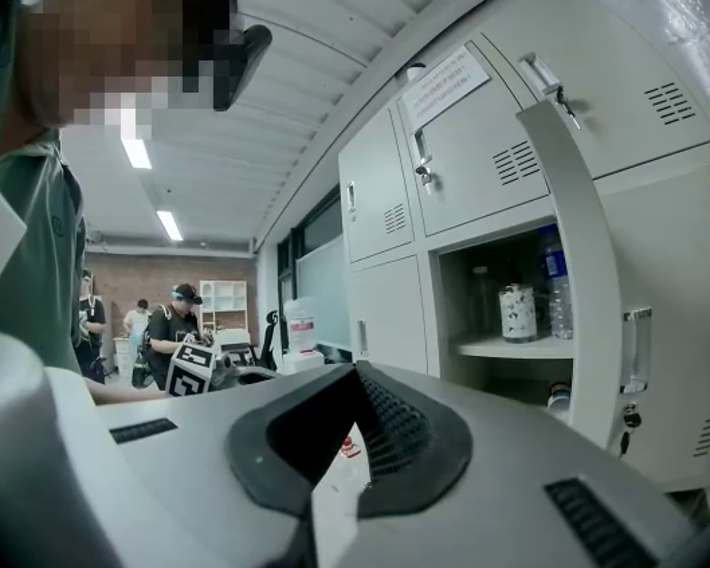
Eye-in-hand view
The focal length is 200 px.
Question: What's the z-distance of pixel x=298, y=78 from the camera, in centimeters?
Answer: Approximately 106.1cm.

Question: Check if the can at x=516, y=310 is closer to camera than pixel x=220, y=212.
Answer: Yes.

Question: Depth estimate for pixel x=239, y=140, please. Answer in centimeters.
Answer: Approximately 157.6cm.

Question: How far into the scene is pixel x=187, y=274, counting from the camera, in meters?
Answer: Approximately 3.690m.

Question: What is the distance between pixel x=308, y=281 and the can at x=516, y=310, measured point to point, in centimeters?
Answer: Approximately 288.8cm.

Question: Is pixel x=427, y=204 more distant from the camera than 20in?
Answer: No.

